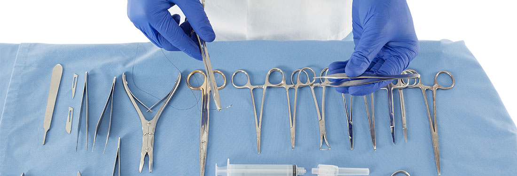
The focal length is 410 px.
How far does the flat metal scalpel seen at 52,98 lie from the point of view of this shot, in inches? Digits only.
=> 26.0
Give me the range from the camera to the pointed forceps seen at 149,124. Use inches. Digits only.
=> 24.9
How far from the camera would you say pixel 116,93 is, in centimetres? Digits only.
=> 66.5
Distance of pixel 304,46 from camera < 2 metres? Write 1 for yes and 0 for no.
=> 1
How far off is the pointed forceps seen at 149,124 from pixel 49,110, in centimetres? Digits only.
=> 16.7
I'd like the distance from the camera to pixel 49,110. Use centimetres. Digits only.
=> 65.3
